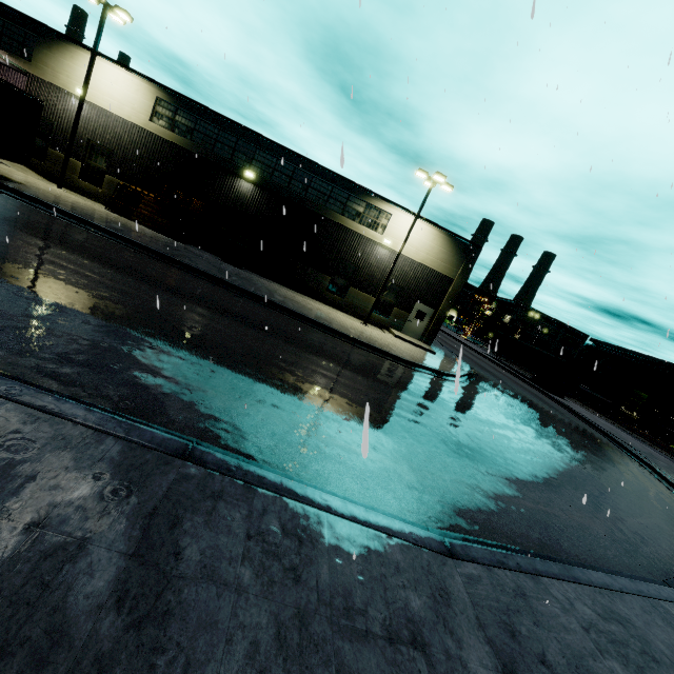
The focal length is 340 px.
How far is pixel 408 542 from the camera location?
14.3 ft

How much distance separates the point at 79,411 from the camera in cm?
390

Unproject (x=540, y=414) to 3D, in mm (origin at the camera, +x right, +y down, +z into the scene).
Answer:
(12623, 4795, 20875)

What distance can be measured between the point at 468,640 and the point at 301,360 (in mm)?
7512

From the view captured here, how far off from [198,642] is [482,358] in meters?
44.0

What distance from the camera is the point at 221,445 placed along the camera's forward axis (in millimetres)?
4887

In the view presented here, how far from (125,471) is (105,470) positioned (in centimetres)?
17

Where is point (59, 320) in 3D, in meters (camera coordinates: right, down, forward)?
(-5.07, -0.30, 6.15)

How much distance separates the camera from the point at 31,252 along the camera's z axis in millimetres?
8688

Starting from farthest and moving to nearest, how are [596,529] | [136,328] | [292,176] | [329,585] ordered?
[292,176]
[596,529]
[136,328]
[329,585]

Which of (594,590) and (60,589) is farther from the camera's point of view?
(594,590)

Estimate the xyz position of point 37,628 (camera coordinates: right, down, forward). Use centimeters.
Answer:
(-186, 181, 210)

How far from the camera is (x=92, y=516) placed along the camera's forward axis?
287cm

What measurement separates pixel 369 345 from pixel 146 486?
43.1 ft

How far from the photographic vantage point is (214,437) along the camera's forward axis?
16.4 ft

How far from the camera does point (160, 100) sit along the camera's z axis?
20.5 meters

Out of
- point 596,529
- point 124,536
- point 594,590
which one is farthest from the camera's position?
point 596,529

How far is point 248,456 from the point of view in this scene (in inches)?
194

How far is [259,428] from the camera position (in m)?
5.76

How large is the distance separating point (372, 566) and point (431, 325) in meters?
21.8

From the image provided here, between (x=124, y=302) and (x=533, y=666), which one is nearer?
(x=533, y=666)

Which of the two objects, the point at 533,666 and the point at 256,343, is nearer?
the point at 533,666

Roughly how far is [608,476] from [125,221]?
25.6m
